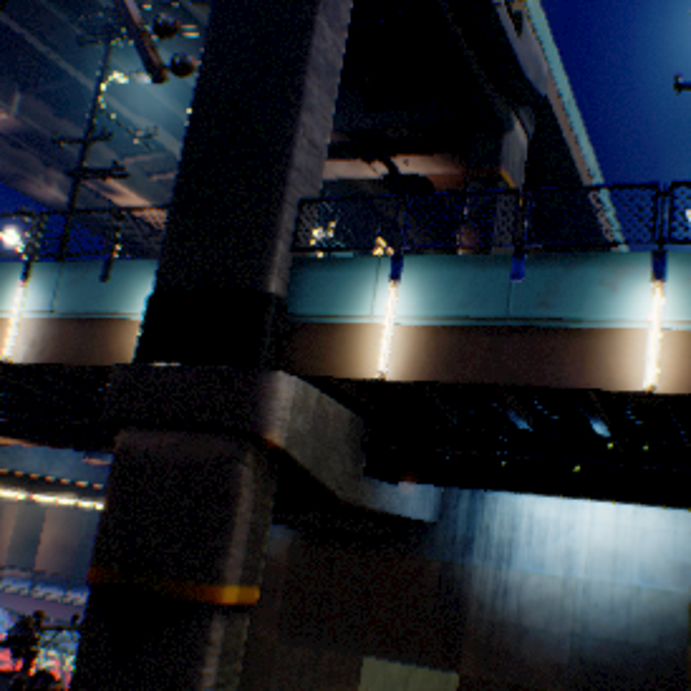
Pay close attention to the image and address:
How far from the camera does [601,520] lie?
21.4 metres

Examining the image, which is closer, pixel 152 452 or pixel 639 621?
pixel 152 452

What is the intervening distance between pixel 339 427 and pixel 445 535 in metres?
7.19

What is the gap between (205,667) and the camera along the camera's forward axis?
1508 centimetres

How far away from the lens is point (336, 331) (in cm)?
1642

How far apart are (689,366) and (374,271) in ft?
21.1

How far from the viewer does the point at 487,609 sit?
22122mm

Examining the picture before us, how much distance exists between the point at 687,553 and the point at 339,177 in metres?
26.1

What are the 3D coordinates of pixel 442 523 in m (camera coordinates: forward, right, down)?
(23.41, 2.96, 5.26)

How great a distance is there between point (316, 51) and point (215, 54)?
2547 millimetres

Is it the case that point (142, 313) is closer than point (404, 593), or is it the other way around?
point (142, 313)

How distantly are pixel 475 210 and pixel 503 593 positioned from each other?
640 inches

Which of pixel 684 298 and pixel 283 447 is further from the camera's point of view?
pixel 283 447

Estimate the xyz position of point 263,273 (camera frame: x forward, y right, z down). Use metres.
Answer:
(16.82, -1.57, -1.44)

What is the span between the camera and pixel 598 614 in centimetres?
2071

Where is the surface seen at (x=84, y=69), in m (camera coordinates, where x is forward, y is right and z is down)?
(35.57, -10.60, -11.43)

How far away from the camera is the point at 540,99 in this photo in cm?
3255

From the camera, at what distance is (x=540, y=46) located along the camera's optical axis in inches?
1309

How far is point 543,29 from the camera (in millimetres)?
33399

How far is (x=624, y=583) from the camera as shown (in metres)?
20.6

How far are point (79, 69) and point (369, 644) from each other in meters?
26.4

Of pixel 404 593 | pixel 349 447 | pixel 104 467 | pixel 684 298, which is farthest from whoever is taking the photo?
pixel 104 467

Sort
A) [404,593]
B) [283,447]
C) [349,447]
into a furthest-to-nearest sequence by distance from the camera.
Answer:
[404,593] > [349,447] > [283,447]
